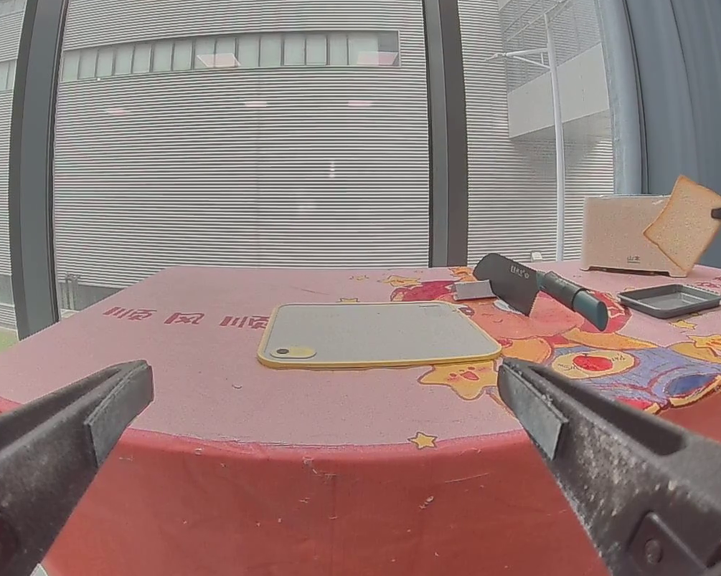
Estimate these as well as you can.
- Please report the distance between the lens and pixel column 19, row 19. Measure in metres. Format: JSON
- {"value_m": 0.825}
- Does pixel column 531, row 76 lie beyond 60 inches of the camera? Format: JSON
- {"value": false}
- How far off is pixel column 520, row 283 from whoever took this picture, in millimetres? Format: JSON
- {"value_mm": 528}
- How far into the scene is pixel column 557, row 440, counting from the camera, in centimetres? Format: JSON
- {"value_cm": 8.7}
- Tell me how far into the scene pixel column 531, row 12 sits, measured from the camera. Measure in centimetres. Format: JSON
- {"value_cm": 105.5}
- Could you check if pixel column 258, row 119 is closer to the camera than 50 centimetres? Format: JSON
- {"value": false}
